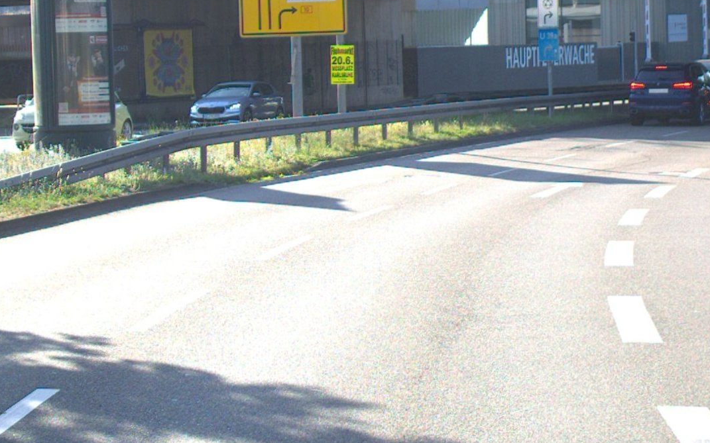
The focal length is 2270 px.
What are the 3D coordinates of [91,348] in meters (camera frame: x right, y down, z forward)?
(-1.64, 0.78, 14.08)

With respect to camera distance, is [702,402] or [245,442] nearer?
[245,442]

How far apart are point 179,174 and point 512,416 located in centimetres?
2126

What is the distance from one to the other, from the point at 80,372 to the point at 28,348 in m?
1.15

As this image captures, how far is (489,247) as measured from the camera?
23.1 meters

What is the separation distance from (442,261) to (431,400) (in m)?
9.33

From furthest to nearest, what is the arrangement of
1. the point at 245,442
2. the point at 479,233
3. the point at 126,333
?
the point at 479,233 → the point at 126,333 → the point at 245,442

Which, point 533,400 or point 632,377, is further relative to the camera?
point 632,377

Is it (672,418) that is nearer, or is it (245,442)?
(245,442)

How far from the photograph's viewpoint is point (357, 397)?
12.1 metres

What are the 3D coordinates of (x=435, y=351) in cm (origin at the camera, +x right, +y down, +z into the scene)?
(51, 81, 1434)

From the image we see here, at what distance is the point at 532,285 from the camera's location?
18.9 metres

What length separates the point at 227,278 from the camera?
63.2 ft

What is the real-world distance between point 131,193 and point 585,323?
547 inches

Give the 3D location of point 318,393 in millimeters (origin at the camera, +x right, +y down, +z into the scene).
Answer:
(-197, 915, 12248)

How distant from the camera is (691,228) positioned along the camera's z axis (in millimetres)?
26086

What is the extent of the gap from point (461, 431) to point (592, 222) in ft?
54.7

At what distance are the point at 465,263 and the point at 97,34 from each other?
21.8 metres

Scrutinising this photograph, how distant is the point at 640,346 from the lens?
14609mm

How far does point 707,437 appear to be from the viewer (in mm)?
10809

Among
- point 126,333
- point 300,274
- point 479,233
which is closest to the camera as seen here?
point 126,333

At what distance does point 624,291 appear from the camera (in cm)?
1827

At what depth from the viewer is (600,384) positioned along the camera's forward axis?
42.0 feet
